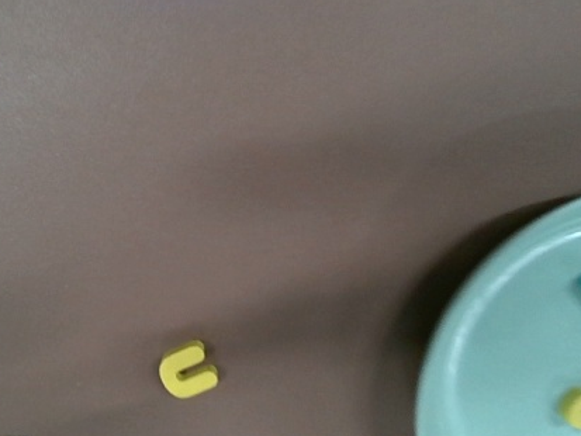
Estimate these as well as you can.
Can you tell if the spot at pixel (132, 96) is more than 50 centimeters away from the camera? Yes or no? no
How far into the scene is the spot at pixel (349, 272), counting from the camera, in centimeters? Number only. 25.5
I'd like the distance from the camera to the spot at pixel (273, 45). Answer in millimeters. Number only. 231
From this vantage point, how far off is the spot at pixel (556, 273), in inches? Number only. 10.4
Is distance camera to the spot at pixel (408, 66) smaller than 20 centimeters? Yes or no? no
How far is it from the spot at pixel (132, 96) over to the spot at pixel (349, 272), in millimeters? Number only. 124
